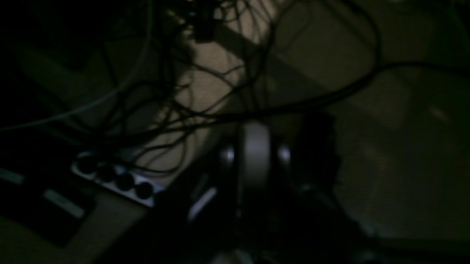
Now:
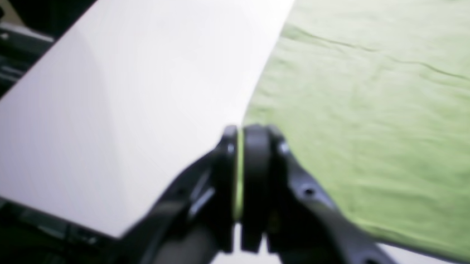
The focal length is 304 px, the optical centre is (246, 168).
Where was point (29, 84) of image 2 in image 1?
out of view
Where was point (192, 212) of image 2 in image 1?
on the gripper
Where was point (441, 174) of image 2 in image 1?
out of view
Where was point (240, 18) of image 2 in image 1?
out of view
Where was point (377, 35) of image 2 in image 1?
out of view
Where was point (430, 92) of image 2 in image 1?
out of view
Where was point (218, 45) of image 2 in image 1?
out of view
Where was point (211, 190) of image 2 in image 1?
on the gripper
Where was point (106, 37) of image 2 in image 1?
out of view
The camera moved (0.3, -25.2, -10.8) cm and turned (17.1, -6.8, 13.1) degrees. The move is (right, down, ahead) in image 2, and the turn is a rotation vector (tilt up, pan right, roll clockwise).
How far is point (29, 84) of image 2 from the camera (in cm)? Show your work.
Same point in image 1: out of view, so can't triangulate
Depth by eye ≈ 29.8 cm
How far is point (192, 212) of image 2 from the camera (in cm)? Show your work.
Same point in image 1: it moves with the camera, so can't triangulate
Depth by eye ≈ 8.0 cm
